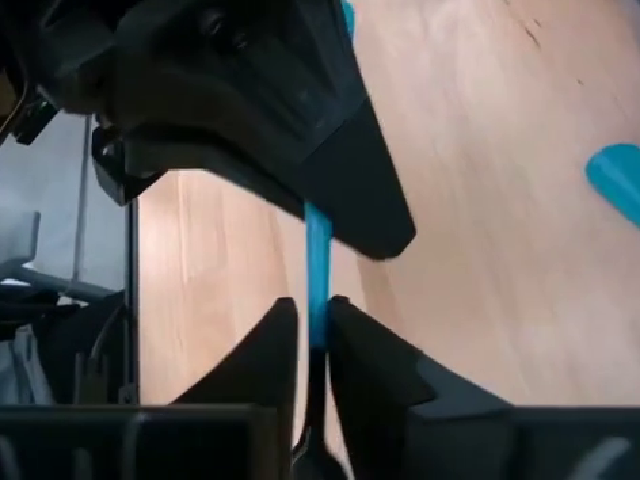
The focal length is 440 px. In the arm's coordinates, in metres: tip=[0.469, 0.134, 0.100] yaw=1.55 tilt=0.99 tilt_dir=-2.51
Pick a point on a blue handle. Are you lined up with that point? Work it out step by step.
Blue handle: at (624, 175)
Spot straight below the gripper: (470, 350)
Gap right in the image: about 0.064 m
Gap up in the image: about 0.055 m
Image right, in the arm's axes = (cos(yaw), sin(yaw)) = (cos(1.55), sin(1.55)) = (0.021, 1.000)
Image up, in the arm's axes = (-sin(yaw), cos(yaw)) = (-1.000, 0.021)
Move = gap right * image right + gap up * image up = 0.064 * (0.021, 1.000) + 0.055 * (-1.000, 0.021) = (-0.054, 0.065) m
New position = tip + move = (0.469, 0.134) + (-0.054, 0.065) = (0.415, 0.199) m
Length of the move = sqrt((-0.054)^2 + 0.065^2) = 0.085 m
Lined up (within 0.02 m)? 0.085 >= 0.02, so no
